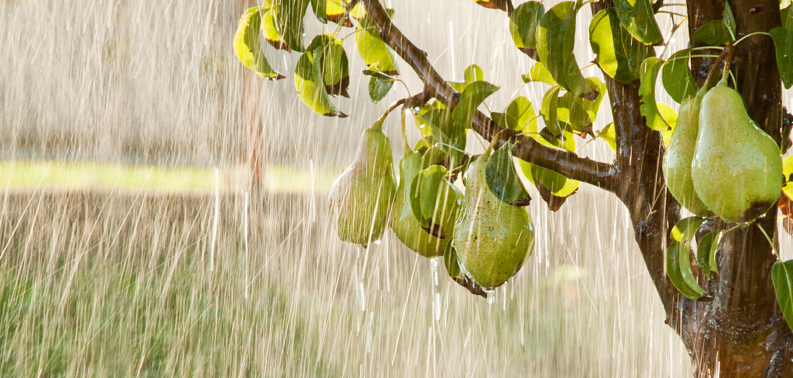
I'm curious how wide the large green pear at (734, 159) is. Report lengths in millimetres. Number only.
59
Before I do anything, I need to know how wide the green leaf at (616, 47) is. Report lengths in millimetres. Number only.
34
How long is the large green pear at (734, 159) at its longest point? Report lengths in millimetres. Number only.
91
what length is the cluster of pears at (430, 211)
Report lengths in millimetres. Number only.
170
